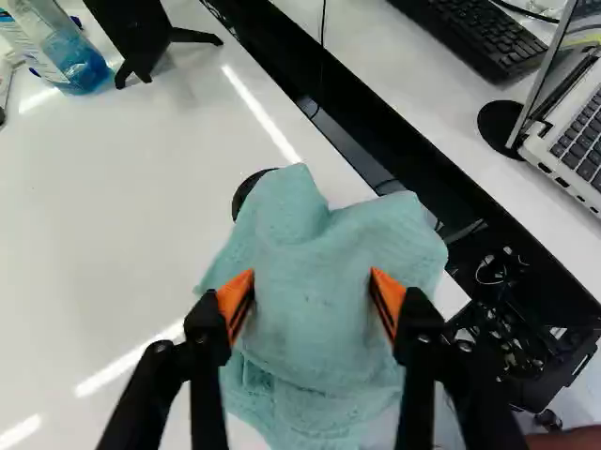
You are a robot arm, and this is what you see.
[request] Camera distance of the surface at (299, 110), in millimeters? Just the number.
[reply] 279
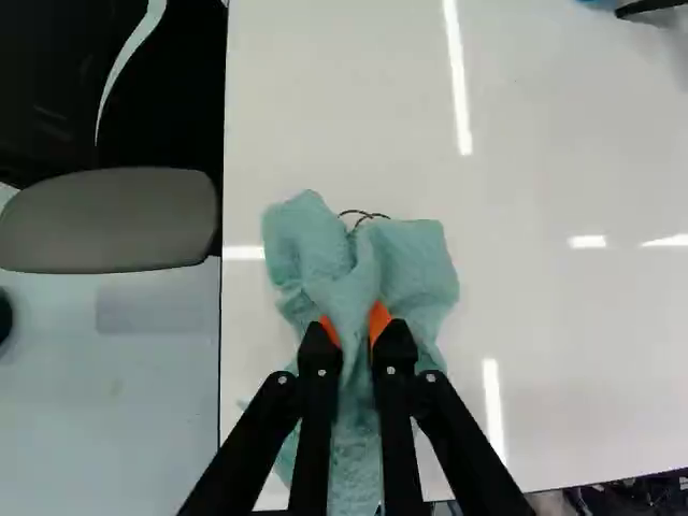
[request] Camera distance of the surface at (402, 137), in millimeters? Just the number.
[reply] 242
